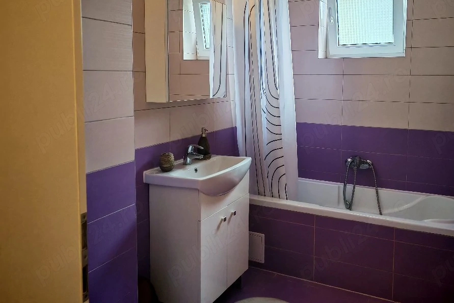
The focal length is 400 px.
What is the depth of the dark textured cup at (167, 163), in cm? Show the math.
Edges: (166, 152), (166, 172)
Real size: about 11.0 cm
Apparent size = 172 - 152 = 20 px
Depth = focal length * real size / apparent size = 400 * 11.0 / 20 = 220.0 cm
